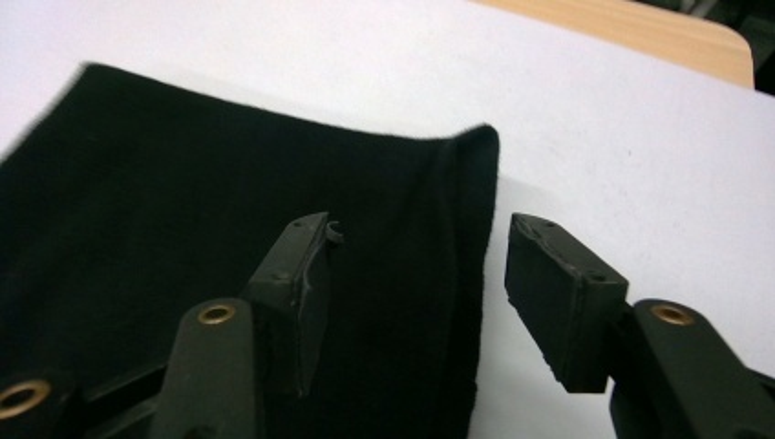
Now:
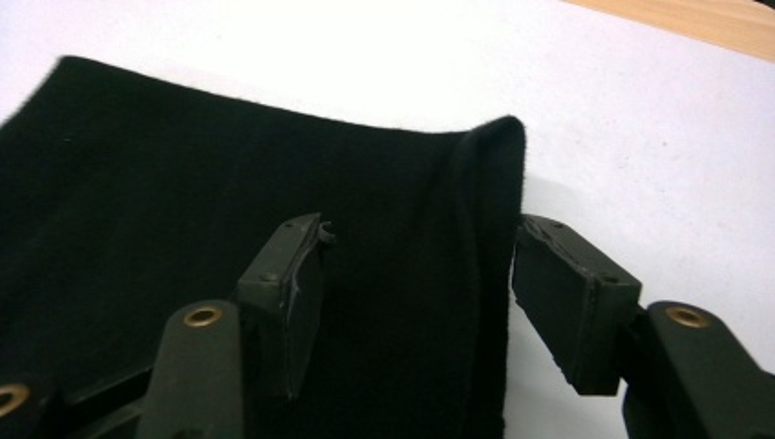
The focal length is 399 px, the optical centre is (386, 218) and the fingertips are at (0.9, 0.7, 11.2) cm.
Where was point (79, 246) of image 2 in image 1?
[101, 234]
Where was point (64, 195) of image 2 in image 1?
[87, 188]
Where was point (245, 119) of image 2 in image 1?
[253, 123]
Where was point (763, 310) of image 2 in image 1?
[719, 306]
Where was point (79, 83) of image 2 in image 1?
[100, 87]
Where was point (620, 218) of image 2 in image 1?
[588, 218]
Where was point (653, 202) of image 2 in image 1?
[617, 204]
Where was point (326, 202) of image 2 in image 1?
[325, 199]
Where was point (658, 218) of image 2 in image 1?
[621, 218]
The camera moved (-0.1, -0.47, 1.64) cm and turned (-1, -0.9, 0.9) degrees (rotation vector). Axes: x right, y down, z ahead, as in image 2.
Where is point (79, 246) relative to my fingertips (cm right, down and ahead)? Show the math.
In image 1: (101, 234)
Lens distortion: small
Corrected for the turn = (101, 234) rotated by (1, 0.9, -0.9) degrees = (111, 231)
Disparity in x = 111 - 79 = 32 px
Pixels from centre = 111 - 386 = -275 px
Depth = (focal length · move right - pixels from centre · move ahead) / disparity = (399 · (-0.1) - (-275) · 1.64) / 32 = (-39.9 - (-451)) / 32 = 411.1 / 32 = 12.8 cm
Right of the camera ≈ -10.0 cm
Down from the camera ≈ 0.9 cm
Offset = (right, down, depth) - fingertips = (-10.0, 0.9, 12.8) - (0.9, 0.7, 11.2) = (-10.9, 0.2, 1.6) cm
If I closed now, would that point be between the fingertips? no
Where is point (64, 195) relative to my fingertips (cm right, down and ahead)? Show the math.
In image 1: (87, 188)
Lens distortion: small
Corrected for the turn = (87, 188) rotated by (1, 0.9, -0.9) degrees = (96, 186)
Disparity in x = 96 - 64 = 32 px
Pixels from centre = 96 - 386 = -290 px
Depth = (focal length · move right - pixels from centre · move ahead) / disparity = (399 · (-0.1) - (-290) · 1.64) / 32 = (-39.9 - (-475.6)) / 32 = 435.7 / 32 = 13.6 cm
Right of the camera = (x - centre x) · depth / focal length = (64 - 386) · 13.6 / 399 = -11.0 cm
Down from the camera = (y - centre y) · depth / focal length = (195 - 218) · 13.6 / 399 = -0.8 cm
Offset = (right, down, depth) - fingertips = (-11.0, -0.8, 13.6) - (0.9, 0.7, 11.2) = (-11.9, -1.5, 2.4) cm
If I closed now, would that point be between the fingertips? no
